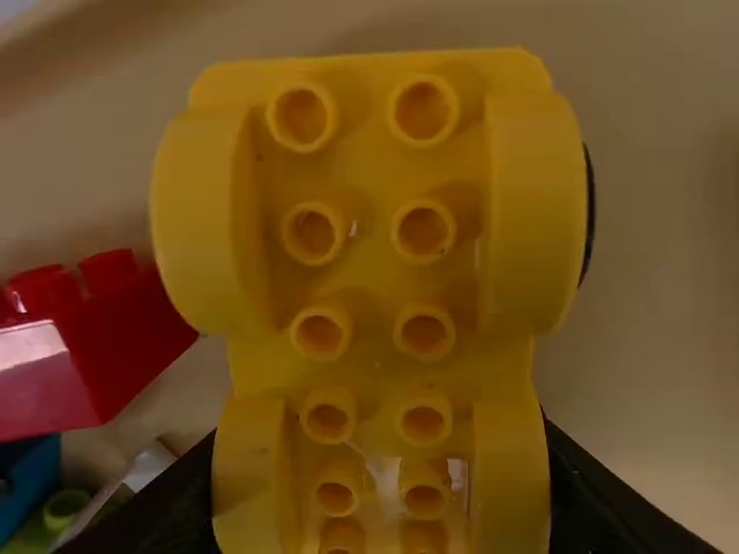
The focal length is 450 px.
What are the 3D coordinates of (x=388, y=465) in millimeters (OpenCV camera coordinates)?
(2, 33, 80)

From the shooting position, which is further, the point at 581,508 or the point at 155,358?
the point at 155,358

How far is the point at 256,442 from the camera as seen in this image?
7.1cm

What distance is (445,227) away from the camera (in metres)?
0.065

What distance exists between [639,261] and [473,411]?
4.6 cm

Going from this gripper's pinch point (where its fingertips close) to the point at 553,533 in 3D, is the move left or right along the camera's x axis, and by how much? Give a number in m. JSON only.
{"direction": "right", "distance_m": 0.026}

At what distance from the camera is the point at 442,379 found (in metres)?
0.074

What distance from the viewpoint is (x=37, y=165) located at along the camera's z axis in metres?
0.094

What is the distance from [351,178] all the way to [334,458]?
0.159ft

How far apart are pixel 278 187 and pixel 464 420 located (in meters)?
0.049

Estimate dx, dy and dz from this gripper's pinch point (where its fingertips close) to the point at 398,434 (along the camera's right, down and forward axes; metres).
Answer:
(0.003, -0.008, -0.017)

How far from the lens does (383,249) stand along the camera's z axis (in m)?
0.069

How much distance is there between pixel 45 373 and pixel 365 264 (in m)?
0.052

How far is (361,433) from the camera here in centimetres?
7.8

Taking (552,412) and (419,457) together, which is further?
(552,412)

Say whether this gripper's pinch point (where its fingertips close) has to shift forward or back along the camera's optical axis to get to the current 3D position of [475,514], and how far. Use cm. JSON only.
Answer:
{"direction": "back", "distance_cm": 2.5}

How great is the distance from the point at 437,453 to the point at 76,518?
0.278ft

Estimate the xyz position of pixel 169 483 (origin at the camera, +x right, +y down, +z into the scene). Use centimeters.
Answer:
(-3.2, 3.1, 6.8)

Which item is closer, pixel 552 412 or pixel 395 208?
pixel 395 208

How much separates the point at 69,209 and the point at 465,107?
0.085 metres

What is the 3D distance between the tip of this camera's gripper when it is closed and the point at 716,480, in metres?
0.077

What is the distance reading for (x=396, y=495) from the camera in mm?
82

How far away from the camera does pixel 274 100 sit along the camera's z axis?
62 millimetres

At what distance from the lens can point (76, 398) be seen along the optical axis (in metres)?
0.069

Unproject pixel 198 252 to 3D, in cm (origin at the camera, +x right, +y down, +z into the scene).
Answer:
(-2.5, -0.4, 6.1)
